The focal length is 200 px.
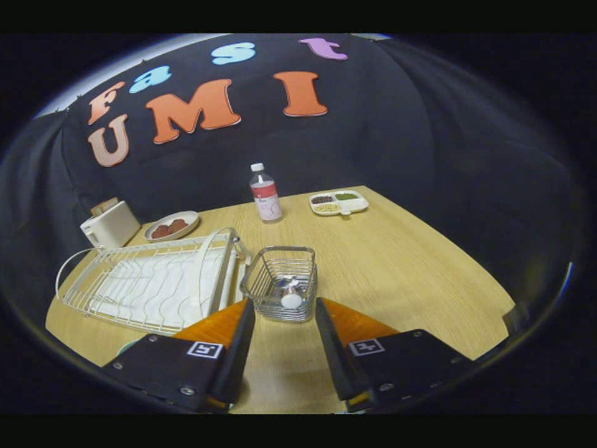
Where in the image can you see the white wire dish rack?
(147, 286)

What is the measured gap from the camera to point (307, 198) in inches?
26.02

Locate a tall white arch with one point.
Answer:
(214, 261)

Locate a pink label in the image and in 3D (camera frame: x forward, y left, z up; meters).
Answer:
(265, 194), at (0.484, 0.079, 0.083)

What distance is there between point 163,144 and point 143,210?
0.35m

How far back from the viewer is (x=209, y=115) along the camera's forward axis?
60.2cm

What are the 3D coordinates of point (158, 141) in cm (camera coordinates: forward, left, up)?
(61.2, 54.5, 39.2)

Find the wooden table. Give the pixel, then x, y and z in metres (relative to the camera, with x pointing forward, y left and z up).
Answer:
[402, 274], at (0.298, -0.174, -0.092)

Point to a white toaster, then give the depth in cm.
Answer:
(109, 225), 44.0 cm

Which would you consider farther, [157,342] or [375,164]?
[375,164]

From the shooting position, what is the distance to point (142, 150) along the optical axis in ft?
2.01

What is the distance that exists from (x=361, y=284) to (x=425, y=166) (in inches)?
29.02

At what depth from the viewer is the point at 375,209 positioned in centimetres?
53.5

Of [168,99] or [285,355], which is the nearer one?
[285,355]

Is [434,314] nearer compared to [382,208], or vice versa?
[434,314]

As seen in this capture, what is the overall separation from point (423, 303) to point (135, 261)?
0.63 meters

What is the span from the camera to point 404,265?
0.32 meters

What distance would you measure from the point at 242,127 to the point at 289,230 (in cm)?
47.4

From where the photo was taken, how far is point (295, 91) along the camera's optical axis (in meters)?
0.59

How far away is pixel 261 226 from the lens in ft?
1.71

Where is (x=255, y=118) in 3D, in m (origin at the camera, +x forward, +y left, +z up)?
(0.627, 0.143, 0.435)

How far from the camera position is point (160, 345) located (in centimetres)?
6.1

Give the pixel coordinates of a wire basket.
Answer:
(280, 283)
